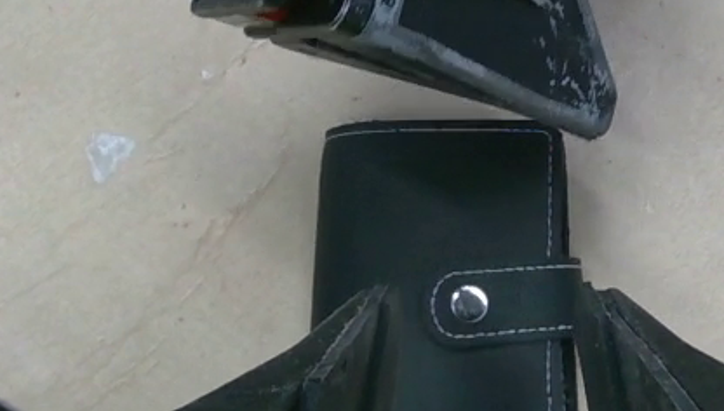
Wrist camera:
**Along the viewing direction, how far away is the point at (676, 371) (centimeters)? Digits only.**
9.4

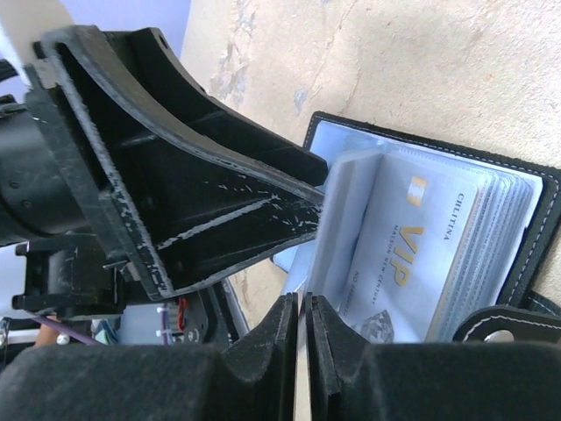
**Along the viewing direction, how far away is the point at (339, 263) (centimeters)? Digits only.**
17.5

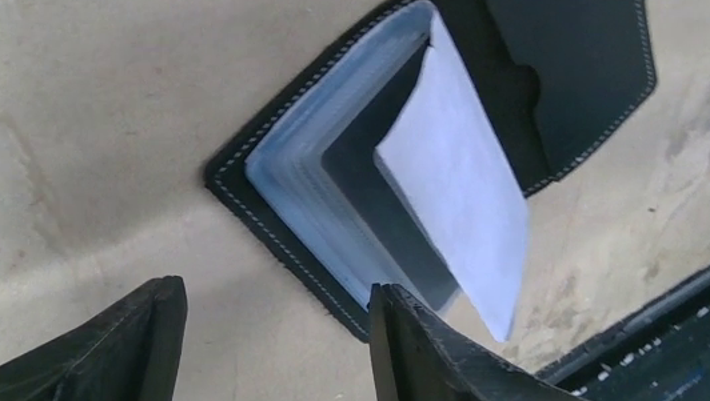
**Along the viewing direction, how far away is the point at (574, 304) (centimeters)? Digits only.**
31.0

